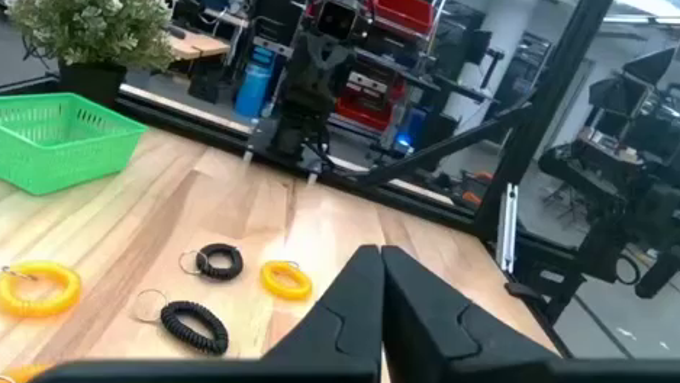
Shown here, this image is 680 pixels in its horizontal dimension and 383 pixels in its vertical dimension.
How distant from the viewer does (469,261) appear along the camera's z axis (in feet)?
2.297

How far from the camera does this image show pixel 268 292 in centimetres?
43.6

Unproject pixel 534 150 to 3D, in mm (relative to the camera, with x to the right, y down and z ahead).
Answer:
(316, -67, 763)

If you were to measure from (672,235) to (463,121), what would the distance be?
12.264 ft

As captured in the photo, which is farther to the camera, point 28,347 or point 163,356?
point 163,356

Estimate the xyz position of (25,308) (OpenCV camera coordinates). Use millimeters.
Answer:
(-208, 77, 308)

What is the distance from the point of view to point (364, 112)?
476.9 centimetres

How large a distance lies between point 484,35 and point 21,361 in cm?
453.2

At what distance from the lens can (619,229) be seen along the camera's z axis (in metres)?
0.837

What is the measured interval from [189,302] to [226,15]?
4.352 m

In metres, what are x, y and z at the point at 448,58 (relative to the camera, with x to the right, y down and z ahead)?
(1.013, -1.241, 4.376)

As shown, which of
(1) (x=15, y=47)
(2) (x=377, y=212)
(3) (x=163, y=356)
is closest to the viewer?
(3) (x=163, y=356)

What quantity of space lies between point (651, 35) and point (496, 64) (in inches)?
78.25

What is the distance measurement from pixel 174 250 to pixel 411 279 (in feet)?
1.298

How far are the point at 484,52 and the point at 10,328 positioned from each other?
446.8cm

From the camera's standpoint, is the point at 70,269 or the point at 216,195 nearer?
the point at 70,269

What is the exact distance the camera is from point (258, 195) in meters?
0.637

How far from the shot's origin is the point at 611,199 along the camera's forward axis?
848 mm

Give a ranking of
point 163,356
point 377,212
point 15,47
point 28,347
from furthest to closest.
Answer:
point 15,47
point 377,212
point 163,356
point 28,347

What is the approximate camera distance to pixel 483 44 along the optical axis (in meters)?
4.301

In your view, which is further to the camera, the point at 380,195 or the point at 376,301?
the point at 380,195

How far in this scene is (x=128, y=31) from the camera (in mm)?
601

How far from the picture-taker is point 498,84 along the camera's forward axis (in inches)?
178.39
